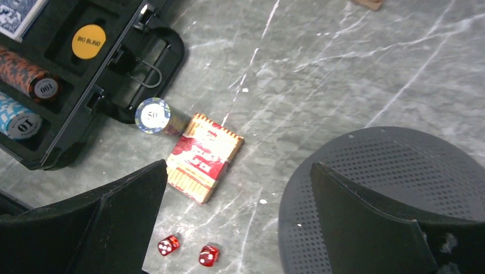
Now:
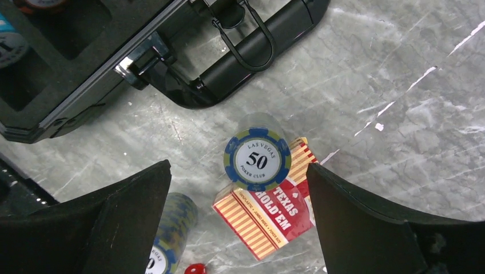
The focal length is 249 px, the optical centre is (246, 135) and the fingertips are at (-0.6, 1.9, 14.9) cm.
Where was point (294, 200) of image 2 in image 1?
[206, 149]
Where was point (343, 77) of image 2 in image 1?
[211, 74]
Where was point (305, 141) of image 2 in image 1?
[204, 115]
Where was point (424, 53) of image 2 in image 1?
[248, 44]
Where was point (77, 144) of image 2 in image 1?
[75, 179]
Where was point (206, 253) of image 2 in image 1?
[173, 224]
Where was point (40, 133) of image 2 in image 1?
[46, 157]
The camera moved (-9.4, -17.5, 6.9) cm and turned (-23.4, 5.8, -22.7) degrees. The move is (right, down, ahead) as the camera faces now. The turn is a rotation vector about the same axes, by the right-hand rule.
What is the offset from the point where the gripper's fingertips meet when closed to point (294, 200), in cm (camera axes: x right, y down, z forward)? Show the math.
Same point in image 1: (206, 149)
Lens distortion: small
Corrected for the turn = (206, 149) rotated by (23.4, -5.8, 22.7) degrees = (195, 21)
Disparity in y = 21 − 200 = -179 px
Pixels from centre = 21 − 135 = -114 px
Depth = (focal length × move down − pixels from centre × move ahead) / disparity = (249 × (-17.5) − (-114) × 6.9) / (-179) = (-4357.5 − (-786.6)) / (-179) = -3570.9 / (-179) = 19.9 cm
Right of the camera = (x − centre x) × depth / focal length = (294 − 246) × 19.9 / 249 = 3.8 cm
Down from the camera = (y − centre y) × depth / focal length = (200 − 135) × 19.9 / 249 = 5.2 cm
Offset = (right, down, depth) − fingertips = (3.8, 5.2, 19.9) − (-0.6, 1.9, 14.9) = (4.4, 3.3, 5.0) cm
Between the fingers? no
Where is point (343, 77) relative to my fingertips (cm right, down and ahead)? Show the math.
Same point in image 1: (211, 74)
Lens distortion: small
Corrected for the turn = (211, 74) rotated by (23.4, -5.8, 22.7) degrees = (231, -71)
Disparity in y = -71 − 77 = -148 px
Pixels from centre = -71 − 135 = -206 px
Depth = (focal length × move down − pixels from centre × move ahead) / disparity = (249 × (-17.5) − (-206) × 6.9) / (-148) = (-4357.5 − (-1421.4)) / (-148) = -2936.1 / (-148) = 19.8 cm
Right of the camera = (x − centre x) × depth / focal length = (343 − 246) × 19.8 / 249 = 7.7 cm
Down from the camera = (y − centre y) × depth / focal length = (77 − 135) × 19.8 / 249 = -4.6 cm
Offset = (right, down, depth) − fingertips = (7.7, -4.6, 19.8) − (-0.6, 1.9, 14.9) = (8.3, -6.5, 4.9) cm
Between the fingers? no
